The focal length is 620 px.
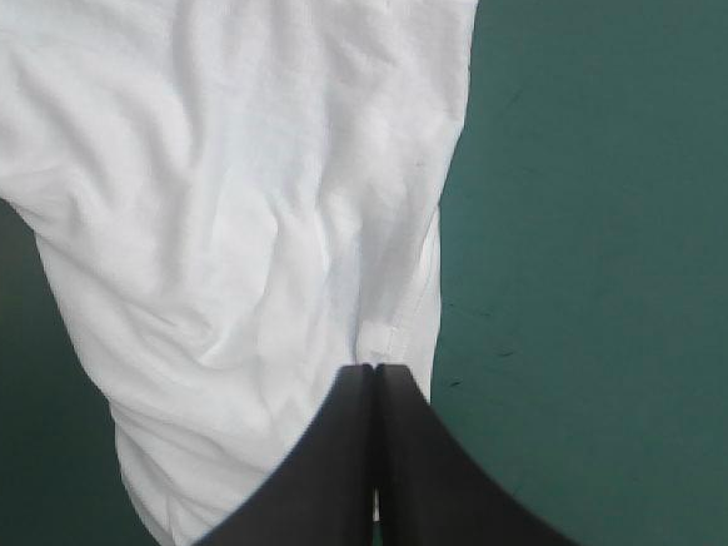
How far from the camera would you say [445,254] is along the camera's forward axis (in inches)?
13.53

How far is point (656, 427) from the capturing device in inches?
12.97

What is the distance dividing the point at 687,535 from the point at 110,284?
1.050ft

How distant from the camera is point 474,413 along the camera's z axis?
331mm

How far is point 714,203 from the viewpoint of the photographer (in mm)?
347

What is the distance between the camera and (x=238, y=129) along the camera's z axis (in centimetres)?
34.6

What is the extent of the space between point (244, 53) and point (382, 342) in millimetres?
184

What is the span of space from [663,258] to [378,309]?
0.530 feet

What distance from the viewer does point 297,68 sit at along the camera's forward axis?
0.35 m

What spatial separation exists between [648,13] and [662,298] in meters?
0.17

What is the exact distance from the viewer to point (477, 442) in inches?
12.97

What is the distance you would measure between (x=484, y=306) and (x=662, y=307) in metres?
0.10

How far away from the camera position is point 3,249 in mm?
341

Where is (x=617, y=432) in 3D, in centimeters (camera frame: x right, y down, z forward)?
(13.2, 8.3, 32.9)

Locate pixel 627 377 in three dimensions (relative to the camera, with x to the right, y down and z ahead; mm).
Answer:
(140, 55, 333)

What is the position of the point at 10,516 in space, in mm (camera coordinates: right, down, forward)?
(-180, 124, 323)

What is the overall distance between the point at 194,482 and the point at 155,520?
27 millimetres

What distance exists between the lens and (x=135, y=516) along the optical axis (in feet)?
1.06
